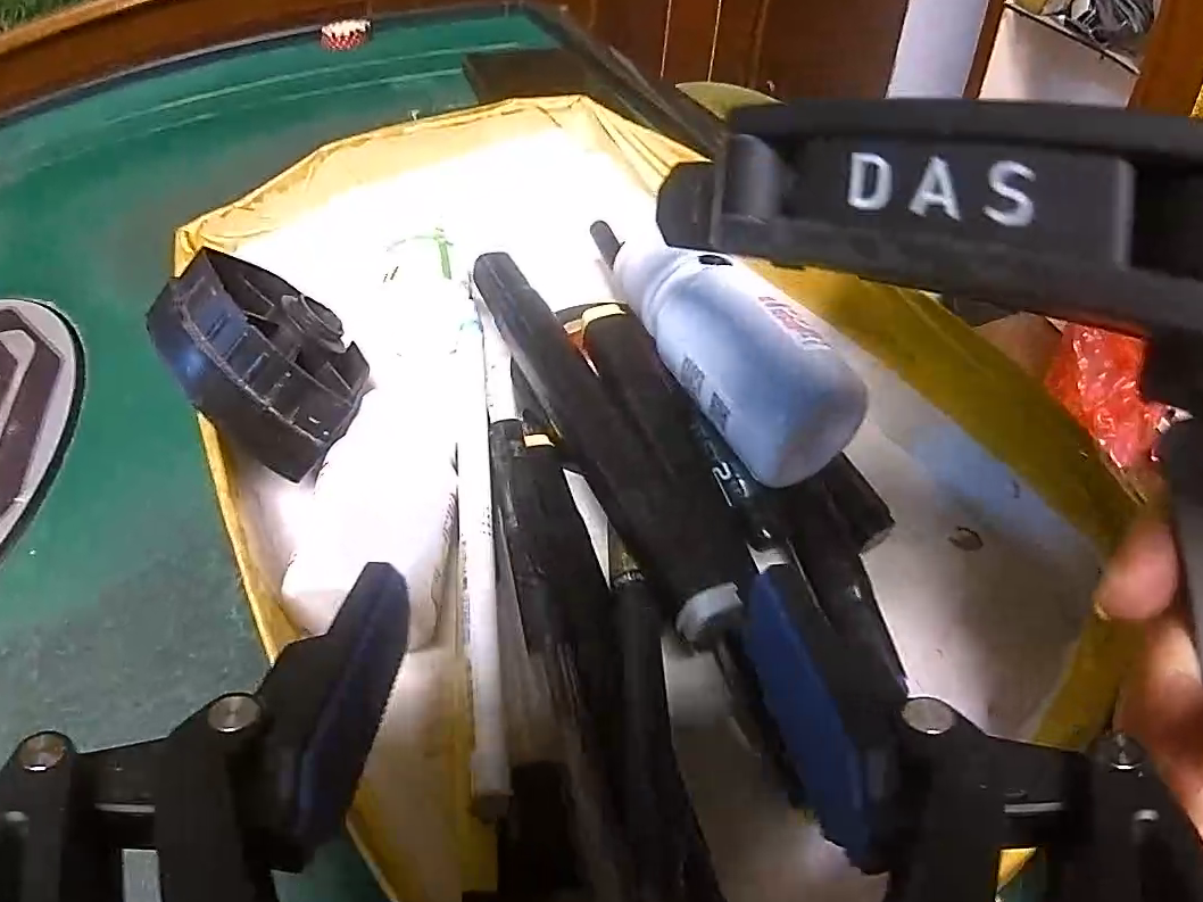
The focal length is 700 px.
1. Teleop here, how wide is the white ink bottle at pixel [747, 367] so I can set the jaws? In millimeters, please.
roughly 34 millimeters
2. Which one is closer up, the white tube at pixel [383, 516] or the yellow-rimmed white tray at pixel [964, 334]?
The white tube is nearer the lens.
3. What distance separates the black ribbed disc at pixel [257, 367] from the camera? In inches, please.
6.2 inches.
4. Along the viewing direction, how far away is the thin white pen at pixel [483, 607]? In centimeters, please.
That's 14.5 centimeters.
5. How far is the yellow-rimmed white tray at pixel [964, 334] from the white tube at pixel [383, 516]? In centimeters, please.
I get 16.5 centimeters.
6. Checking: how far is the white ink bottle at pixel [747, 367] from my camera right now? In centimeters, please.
The depth is 15.9 centimeters.
